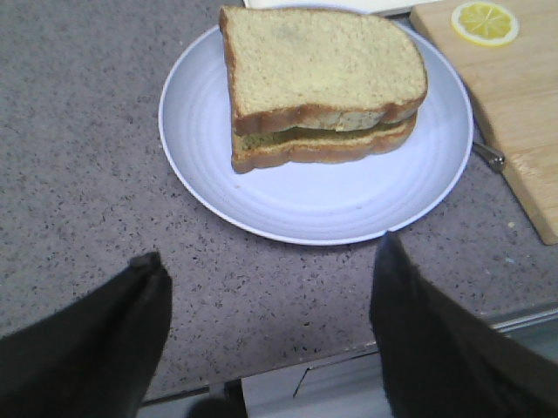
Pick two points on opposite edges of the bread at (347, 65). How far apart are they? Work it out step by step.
True size ≈ 13.9 cm
Edge pixels: (227, 70), (423, 63)
Size in pixels = √((423 - 227)² + (70 - 63)²) = 196 px
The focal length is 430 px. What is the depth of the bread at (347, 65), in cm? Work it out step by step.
Depth = focal length · true size / size in pixels = 430 · 13.9 / 196 = 30.5 cm
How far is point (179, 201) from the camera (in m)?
0.307
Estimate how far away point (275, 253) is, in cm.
28.6
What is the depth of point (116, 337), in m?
0.081
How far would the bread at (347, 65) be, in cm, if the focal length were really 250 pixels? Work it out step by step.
Depth = focal length · true size / size in pixels = 250 · 13.9 / 196 = 17.7 cm
